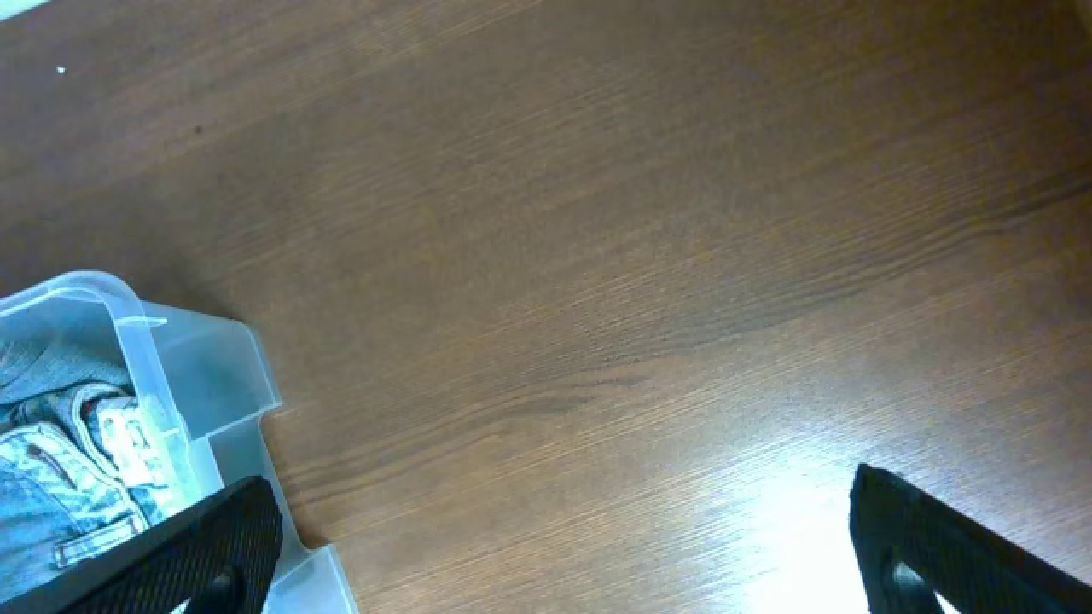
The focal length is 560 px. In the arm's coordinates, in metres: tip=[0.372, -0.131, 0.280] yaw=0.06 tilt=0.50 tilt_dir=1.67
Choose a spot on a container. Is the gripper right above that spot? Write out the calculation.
Container: at (191, 355)
Spot straight below the gripper: (553, 384)
Gap right in the image ≈ -0.194 m
Gap up in the image ≈ 0.021 m
Image right, in the arm's axes = (cos(yaw), sin(yaw)) = (cos(0.06), sin(0.06)) = (0.998, 0.060)
Image up, in the arm's axes = (-sin(yaw), cos(yaw)) = (-0.060, 0.998)
Move = gap right * image right + gap up * image up = -0.194 * (0.998, 0.060) + 0.021 * (-0.060, 0.998) = (-0.195, 0.009) m
New position = tip + move = (0.372, -0.131) + (-0.195, 0.009) = (0.177, -0.122) m
Length of the move = sqrt((-0.195)^2 + 0.009^2) = 0.195 m
Lined up (within 0.02 m)? 0.195 >= 0.02, so no
